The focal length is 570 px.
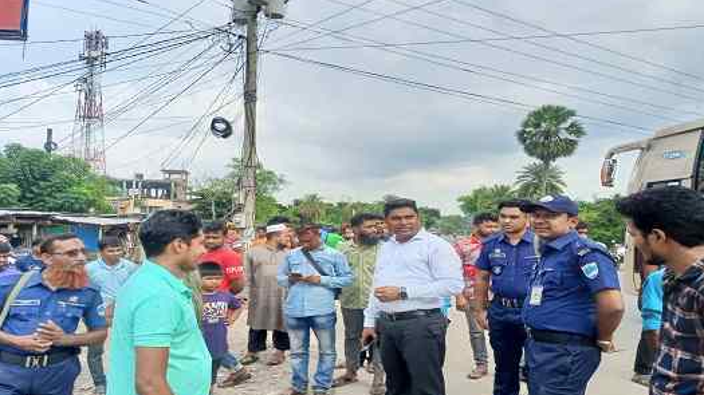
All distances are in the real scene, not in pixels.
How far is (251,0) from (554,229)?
1000 centimetres

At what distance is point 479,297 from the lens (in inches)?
197

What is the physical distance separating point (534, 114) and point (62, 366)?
3737 cm

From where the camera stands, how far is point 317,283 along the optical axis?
542 centimetres

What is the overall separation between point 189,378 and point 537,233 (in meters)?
2.42

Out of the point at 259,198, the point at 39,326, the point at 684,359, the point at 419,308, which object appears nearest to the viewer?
the point at 684,359

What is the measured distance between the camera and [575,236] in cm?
350

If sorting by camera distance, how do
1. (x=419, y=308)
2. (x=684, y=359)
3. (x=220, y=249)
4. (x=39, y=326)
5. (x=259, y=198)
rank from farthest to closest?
(x=259, y=198) → (x=220, y=249) → (x=419, y=308) → (x=39, y=326) → (x=684, y=359)

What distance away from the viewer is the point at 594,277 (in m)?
3.22

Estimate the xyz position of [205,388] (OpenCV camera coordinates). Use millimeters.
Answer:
(-609, 799, 2337)

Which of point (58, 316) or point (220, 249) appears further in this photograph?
point (220, 249)

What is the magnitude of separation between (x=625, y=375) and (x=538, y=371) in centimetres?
385

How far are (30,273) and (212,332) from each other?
7.08 feet

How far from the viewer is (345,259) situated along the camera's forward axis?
19.0ft

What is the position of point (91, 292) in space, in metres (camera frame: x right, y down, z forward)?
(-1.55, 0.57, 3.34)

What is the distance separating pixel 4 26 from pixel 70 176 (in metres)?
23.4

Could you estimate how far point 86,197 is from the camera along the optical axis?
3518 centimetres

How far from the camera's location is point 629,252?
10.2 m

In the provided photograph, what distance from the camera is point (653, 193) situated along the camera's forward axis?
2061mm

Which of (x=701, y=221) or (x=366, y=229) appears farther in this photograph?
(x=366, y=229)

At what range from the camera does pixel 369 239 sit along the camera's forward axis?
6.16 metres

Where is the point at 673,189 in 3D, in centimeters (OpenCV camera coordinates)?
(114, -3, 204)

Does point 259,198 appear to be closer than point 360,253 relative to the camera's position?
No
